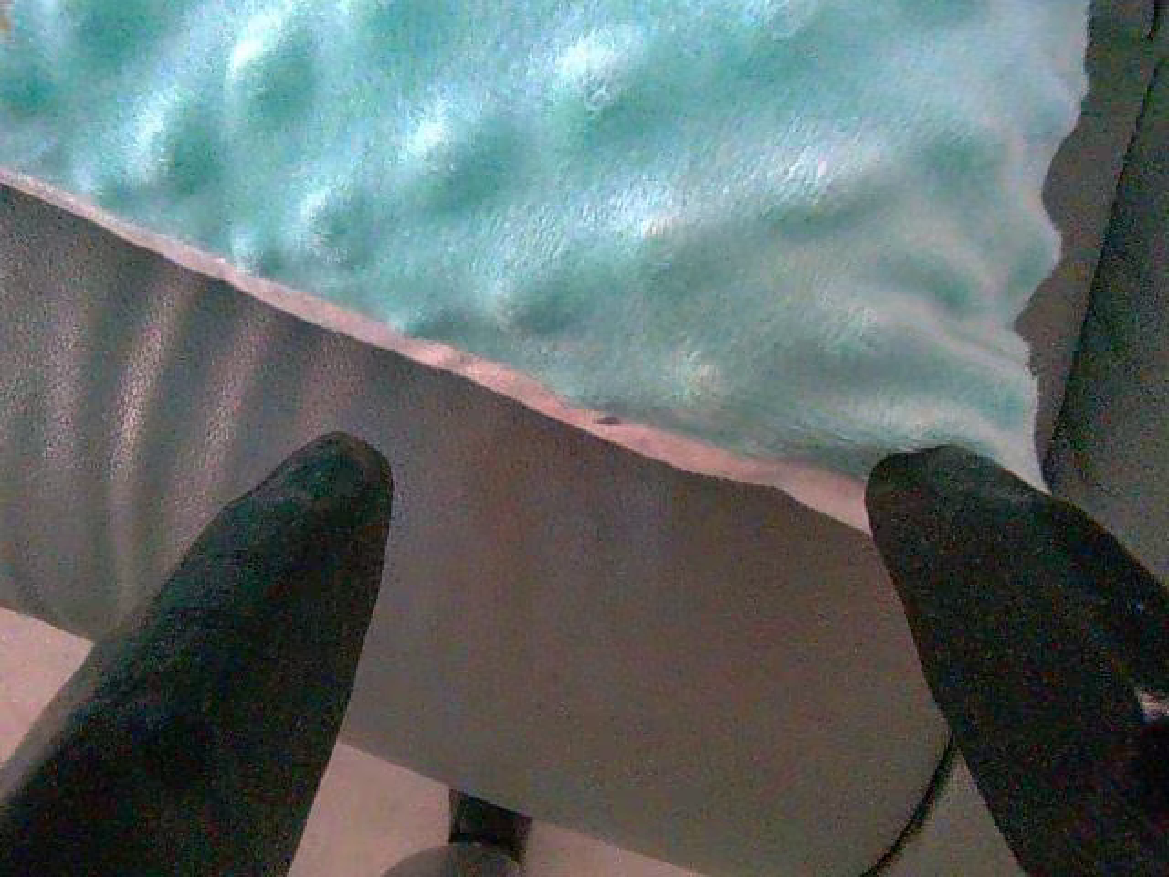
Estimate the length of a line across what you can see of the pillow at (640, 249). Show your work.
Real span: about 14.1 cm
Endpoints: (165, 249), (1058, 249)
Span in pixels = 1058 - 165 = 893 px
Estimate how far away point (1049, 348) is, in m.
0.140
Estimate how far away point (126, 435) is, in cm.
16.4
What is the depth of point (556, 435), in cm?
15.3
